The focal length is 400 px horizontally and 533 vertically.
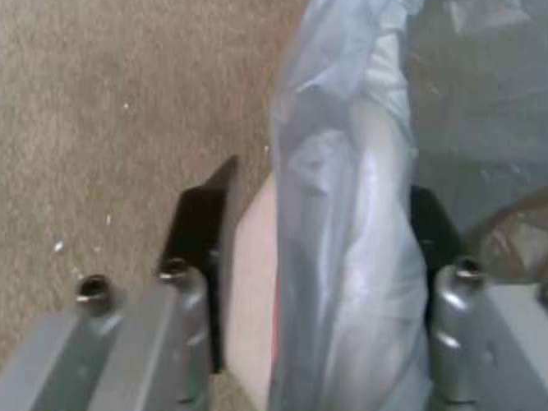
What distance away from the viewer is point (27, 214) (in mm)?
295

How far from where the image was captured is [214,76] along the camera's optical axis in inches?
13.90

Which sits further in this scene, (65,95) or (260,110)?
(260,110)

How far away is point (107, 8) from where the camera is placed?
1.087 ft

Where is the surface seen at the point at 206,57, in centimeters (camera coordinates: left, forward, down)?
(6.0, 35.3, -9.9)

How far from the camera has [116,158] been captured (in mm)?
320

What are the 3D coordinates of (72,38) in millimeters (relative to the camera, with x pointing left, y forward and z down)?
(166, 320, -103)

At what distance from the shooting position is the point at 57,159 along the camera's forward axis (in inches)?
12.08

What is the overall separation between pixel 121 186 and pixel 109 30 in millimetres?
102

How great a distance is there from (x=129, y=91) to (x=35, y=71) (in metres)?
0.072

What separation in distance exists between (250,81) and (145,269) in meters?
0.153

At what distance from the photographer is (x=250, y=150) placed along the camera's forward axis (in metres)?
0.353

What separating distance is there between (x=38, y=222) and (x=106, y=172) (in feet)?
0.185

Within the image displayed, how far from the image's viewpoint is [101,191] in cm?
31.4

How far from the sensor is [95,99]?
32.1 cm

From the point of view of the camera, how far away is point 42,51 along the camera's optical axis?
1.024ft

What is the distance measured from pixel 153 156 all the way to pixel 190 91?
0.177ft

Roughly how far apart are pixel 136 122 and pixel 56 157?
0.065m

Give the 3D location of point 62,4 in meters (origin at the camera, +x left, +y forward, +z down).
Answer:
(0.175, 0.320, -0.125)
